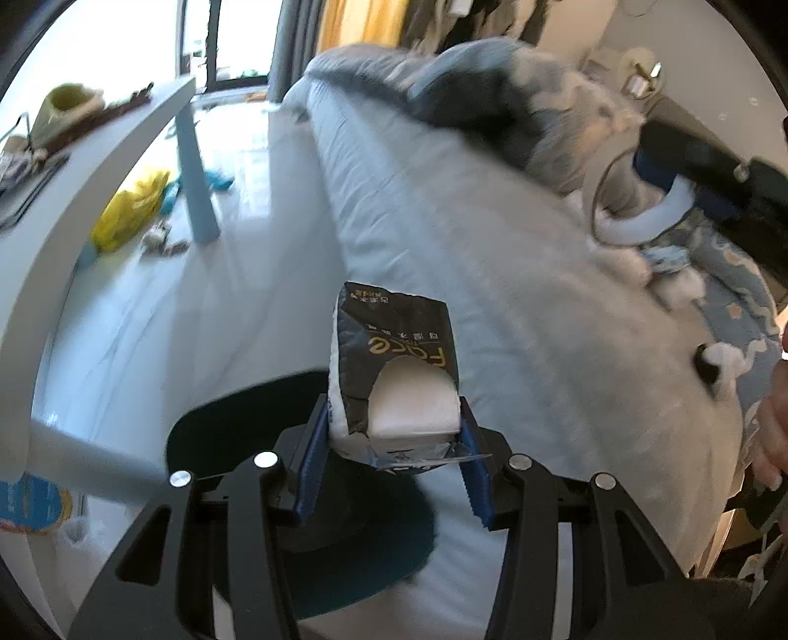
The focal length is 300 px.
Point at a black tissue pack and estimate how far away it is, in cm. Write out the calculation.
Position in the image: (394, 365)
Edges: (329, 385), (457, 364)
Size in the image = √((457 − 329)² + (385 − 364)²) = 130 px
Real size ≈ 4.9 cm
Distance = focal length × real size ÷ size in the image = 300 × 4.9 ÷ 130 = 11.3 cm
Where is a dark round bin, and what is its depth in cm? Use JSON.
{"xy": [374, 525], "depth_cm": 38.5}
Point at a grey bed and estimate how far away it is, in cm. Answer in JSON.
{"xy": [493, 276], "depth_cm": 19.8}
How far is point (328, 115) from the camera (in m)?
0.574
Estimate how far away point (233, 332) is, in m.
0.582
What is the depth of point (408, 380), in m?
0.107
